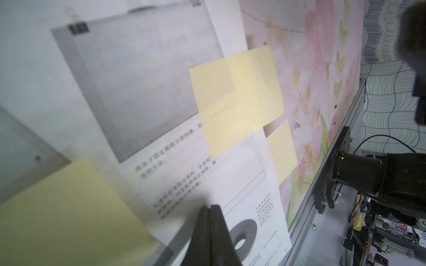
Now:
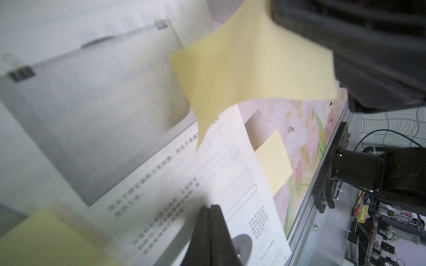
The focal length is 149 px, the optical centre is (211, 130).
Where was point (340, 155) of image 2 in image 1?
[342, 158]
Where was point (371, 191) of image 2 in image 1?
[371, 194]
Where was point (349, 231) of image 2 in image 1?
[344, 238]
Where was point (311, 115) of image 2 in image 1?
[316, 115]
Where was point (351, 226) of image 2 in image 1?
[347, 233]
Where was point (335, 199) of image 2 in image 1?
[334, 202]
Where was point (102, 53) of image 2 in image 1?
[144, 21]
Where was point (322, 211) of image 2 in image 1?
[321, 212]
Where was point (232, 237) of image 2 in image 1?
[240, 219]
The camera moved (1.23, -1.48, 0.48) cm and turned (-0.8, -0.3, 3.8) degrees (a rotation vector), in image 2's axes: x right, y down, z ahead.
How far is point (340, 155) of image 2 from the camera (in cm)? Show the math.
Same point in image 1: (342, 158)
Lens distortion: small
Corrected for the turn = (342, 158) rotated by (0.8, 0.3, -3.8) degrees = (345, 147)
Parallax in y = 147 - 155 = -8 px, too small to triangulate
Depth ≈ 29.1 cm
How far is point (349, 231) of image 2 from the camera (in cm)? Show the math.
Same point in image 1: (344, 238)
Lens distortion: small, but non-square pixels can throw off triangulation
Depth ≈ 55.1 cm
